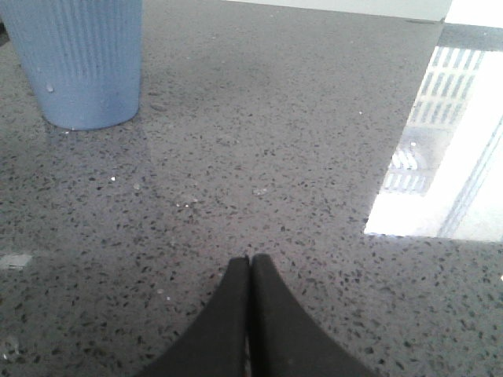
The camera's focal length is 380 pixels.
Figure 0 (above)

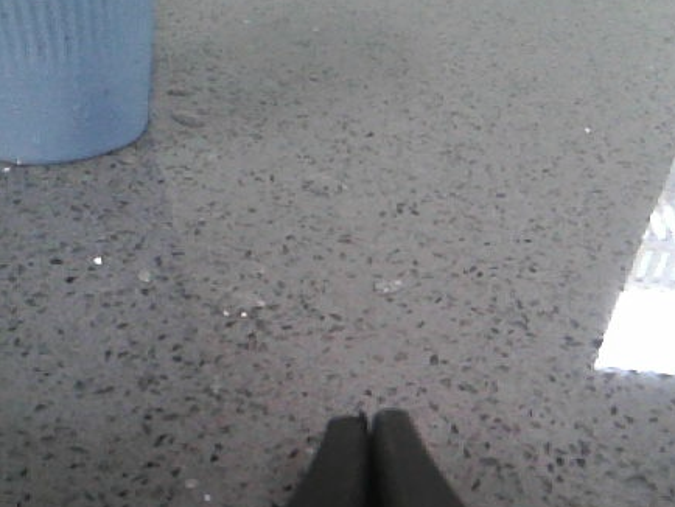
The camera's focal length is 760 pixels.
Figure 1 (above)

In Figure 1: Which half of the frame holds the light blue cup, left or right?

left

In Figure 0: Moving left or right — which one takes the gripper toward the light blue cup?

left

